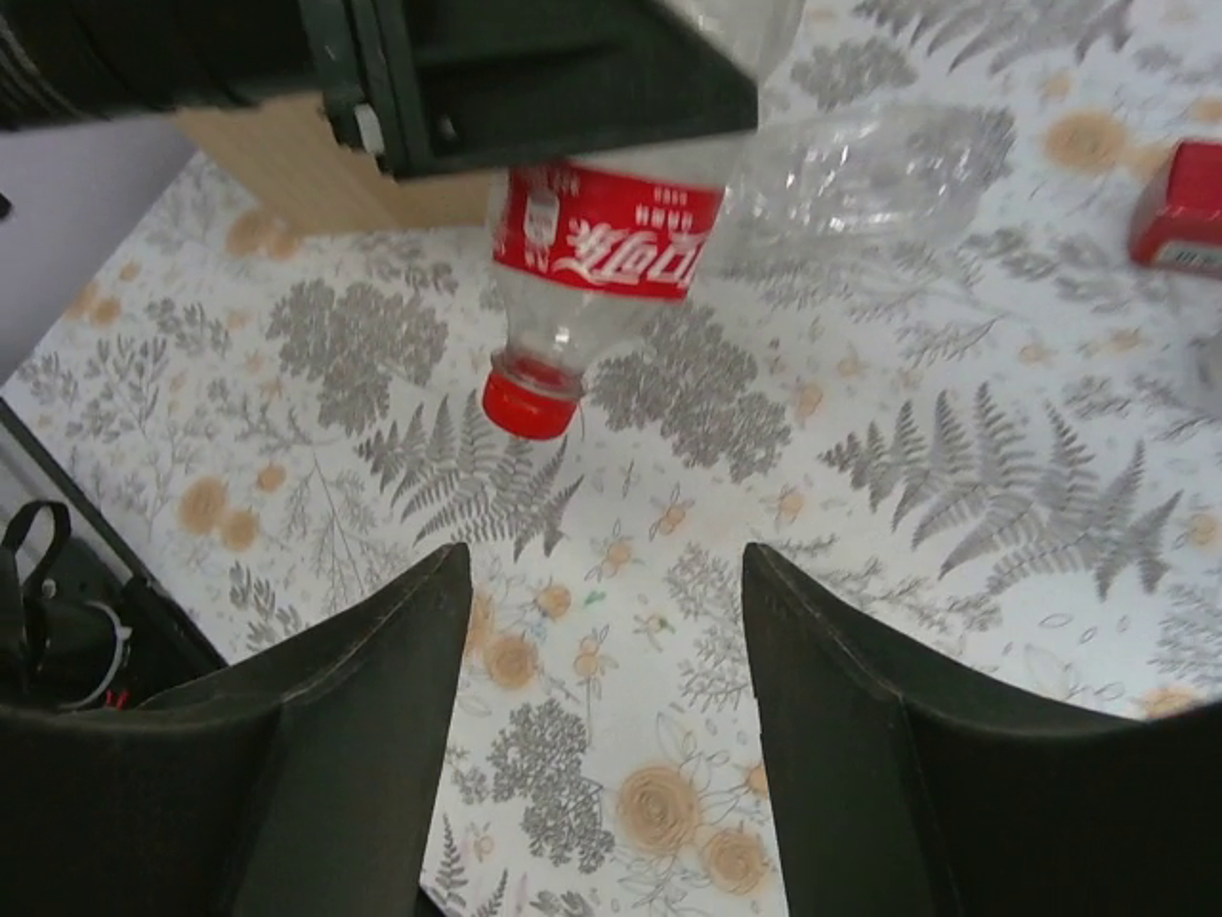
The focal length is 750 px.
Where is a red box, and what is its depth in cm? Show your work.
Pixel: (1177, 218)
Edges: (1175, 149), (1175, 268)
Apparent span = 268 - 149 = 119 px
Actual span ≈ 5.5 cm
Depth = focal length × actual span / apparent span = 750 × 5.5 / 119 = 34.7 cm
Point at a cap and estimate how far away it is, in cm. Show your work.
Pixel: (524, 411)
Edges: (483, 393), (568, 427)
Apparent span = √((568 - 483)² + (427 - 393)²) = 92 px
Actual span ≈ 2.9 cm
Depth = focal length × actual span / apparent span = 750 × 2.9 / 92 = 23.6 cm
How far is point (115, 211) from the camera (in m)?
0.629
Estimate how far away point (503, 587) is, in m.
0.417
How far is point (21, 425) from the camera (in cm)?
58.4
